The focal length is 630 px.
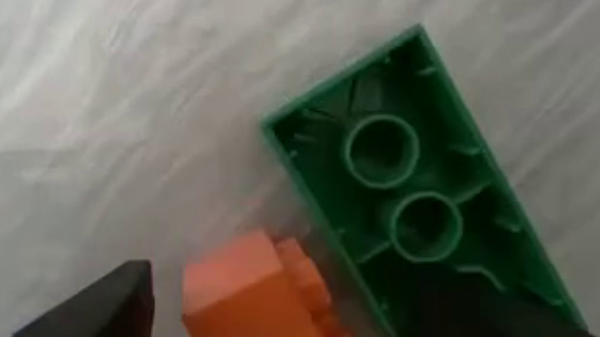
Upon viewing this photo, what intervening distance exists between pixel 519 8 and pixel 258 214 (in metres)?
0.070

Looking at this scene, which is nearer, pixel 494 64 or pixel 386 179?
pixel 386 179

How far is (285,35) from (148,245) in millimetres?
53

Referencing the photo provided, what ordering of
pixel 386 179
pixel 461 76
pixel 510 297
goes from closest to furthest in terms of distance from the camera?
pixel 510 297
pixel 386 179
pixel 461 76

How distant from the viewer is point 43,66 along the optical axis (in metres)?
0.125

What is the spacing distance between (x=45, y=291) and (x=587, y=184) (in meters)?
0.121

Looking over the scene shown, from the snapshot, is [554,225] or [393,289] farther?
[554,225]

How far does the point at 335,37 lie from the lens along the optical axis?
0.135 metres

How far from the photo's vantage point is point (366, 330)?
0.464 feet

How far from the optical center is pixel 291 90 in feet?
0.440

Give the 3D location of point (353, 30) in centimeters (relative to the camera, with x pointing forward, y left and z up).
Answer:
(13.5, -1.1, 2.9)

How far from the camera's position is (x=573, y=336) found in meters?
0.080

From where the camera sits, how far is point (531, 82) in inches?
5.63

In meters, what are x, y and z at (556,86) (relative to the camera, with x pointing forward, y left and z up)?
(0.144, -0.054, 0.018)

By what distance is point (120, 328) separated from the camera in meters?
0.082

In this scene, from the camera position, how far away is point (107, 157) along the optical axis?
0.424 feet

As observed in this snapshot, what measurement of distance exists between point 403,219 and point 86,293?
0.060m

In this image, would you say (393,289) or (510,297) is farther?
(393,289)

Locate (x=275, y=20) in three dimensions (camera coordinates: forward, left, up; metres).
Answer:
(0.132, 0.005, 0.031)

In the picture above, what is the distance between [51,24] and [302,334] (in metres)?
0.080

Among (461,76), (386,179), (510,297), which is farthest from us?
(461,76)

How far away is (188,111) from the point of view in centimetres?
13.1

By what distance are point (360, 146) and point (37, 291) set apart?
7.5 centimetres
